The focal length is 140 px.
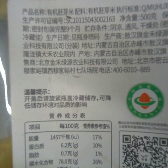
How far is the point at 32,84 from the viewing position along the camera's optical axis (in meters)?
0.06

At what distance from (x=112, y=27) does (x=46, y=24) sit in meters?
0.03

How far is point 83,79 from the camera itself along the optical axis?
0.201 ft

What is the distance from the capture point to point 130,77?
59mm

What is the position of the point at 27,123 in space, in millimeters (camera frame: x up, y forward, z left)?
(-18, 64, 25)

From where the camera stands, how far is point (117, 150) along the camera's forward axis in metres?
0.06

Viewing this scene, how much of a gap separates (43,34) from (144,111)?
56 millimetres

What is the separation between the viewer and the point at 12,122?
0.212 feet

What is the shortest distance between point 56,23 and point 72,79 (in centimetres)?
2.6

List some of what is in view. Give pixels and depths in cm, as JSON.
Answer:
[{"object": "white label", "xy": [86, 70], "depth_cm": 6.1}, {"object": "QR code", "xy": [145, 150], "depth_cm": 5.8}, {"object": "nutrition table", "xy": [65, 143], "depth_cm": 6.1}]

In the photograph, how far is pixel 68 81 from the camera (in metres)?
0.06

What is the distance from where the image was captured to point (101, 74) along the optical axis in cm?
6.0

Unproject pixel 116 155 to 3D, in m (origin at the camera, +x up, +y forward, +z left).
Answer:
(-0.032, 0.060, -0.014)

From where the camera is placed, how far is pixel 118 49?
59 mm
